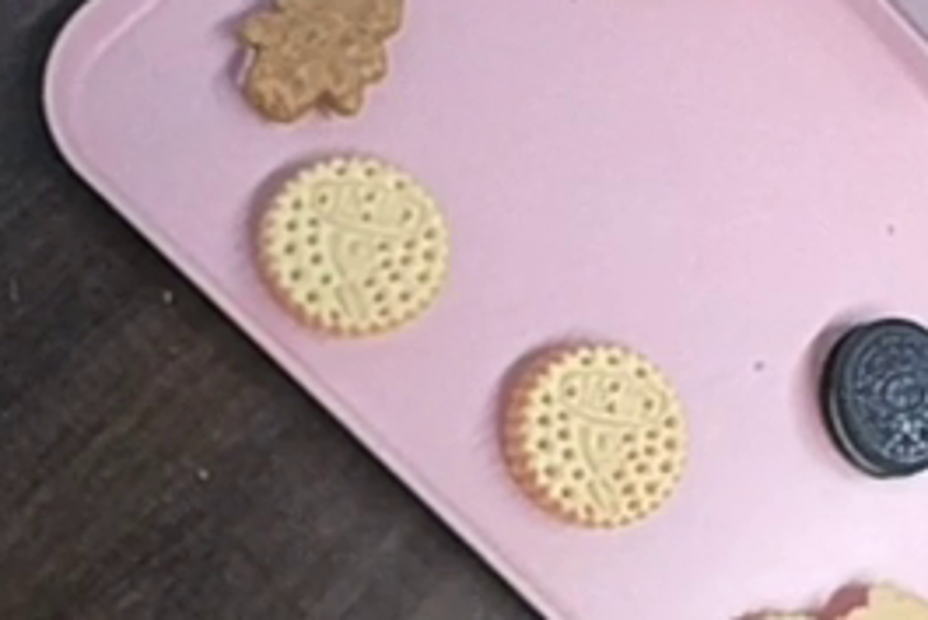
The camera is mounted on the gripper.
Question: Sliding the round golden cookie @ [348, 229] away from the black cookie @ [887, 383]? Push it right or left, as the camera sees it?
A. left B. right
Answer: A

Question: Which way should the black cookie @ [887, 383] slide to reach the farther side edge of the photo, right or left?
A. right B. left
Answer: B

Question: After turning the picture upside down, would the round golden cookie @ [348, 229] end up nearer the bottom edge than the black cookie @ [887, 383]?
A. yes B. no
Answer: A

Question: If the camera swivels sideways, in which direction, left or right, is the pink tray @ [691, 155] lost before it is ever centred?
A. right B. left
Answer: B

